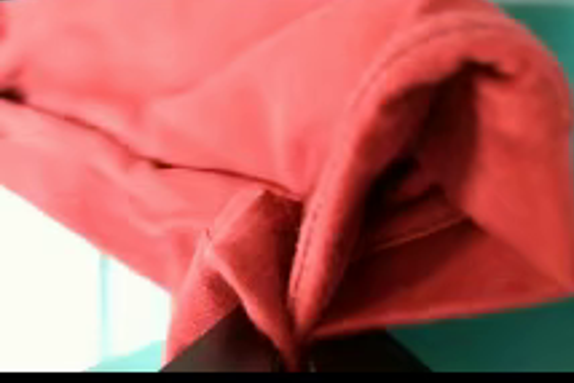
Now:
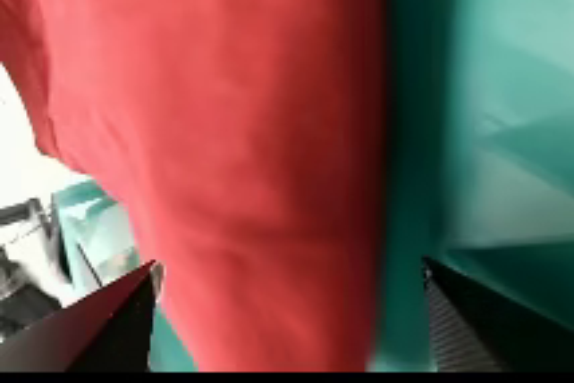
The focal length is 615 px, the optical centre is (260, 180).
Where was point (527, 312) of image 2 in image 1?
on the gripper
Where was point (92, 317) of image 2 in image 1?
on the gripper
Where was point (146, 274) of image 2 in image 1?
on the gripper
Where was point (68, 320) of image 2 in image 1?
on the gripper
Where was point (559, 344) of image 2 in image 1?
on the gripper
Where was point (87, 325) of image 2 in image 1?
on the gripper
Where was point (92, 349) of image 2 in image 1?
on the gripper
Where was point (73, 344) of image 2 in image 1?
on the gripper
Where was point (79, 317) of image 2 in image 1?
on the gripper
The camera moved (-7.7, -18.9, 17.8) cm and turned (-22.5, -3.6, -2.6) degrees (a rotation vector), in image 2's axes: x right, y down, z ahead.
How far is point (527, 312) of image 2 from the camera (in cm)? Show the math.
Match in image 1: it moves with the camera, so can't triangulate
Estimated depth ≈ 13.0 cm
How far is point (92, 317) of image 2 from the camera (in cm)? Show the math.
Match in image 1: it moves with the camera, so can't triangulate
Estimated depth ≈ 12.8 cm
